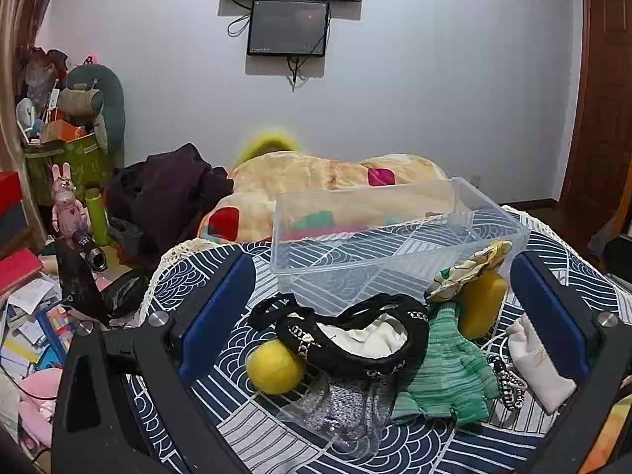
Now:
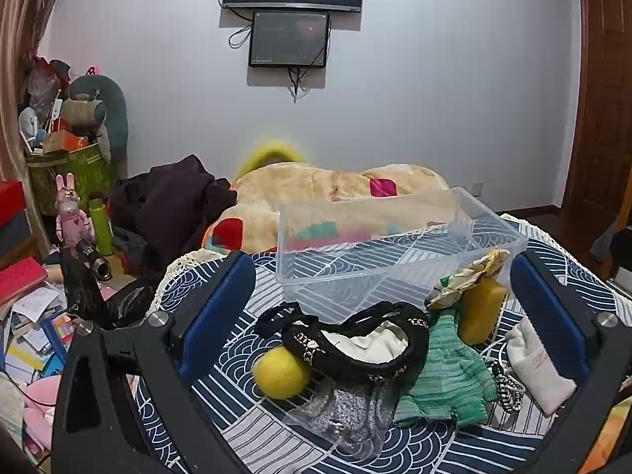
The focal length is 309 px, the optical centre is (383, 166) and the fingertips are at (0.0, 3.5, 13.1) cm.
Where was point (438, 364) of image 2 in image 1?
[437, 359]
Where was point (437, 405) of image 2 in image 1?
[436, 402]
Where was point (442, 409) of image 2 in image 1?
[442, 406]
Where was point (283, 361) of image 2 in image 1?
[277, 355]
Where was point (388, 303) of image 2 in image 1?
[386, 295]
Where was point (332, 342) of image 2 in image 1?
[328, 335]
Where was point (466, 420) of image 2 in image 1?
[467, 418]
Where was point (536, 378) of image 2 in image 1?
[537, 375]
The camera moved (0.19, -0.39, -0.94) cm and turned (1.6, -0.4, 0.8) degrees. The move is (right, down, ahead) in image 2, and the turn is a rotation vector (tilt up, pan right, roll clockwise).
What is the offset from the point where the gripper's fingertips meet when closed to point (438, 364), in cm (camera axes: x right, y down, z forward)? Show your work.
Same point in image 1: (437, 359)
Lens distortion: too large to triangulate
Depth by eye: about 19.8 cm
Right of the camera: about 4.1 cm
Down from the camera: about 15.1 cm
From the fingertips = (right, down, depth) - fingertips = (4.1, 15.1, 19.8) - (0.0, 3.5, 13.1) = (4.1, 11.6, 6.7) cm
Would closing now pinch that exact spot? no
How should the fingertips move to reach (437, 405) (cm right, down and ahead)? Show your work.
Same point in image 1: (436, 402)
Lens distortion: too large to triangulate
Depth by eye: about 17.4 cm
Right of the camera: about 4.0 cm
Down from the camera: about 17.6 cm
From the fingertips = (right, down, depth) - fingertips = (4.0, 17.6, 17.4) - (0.0, 3.5, 13.1) = (4.0, 14.1, 4.3) cm
Would closing now pinch that exact spot? no
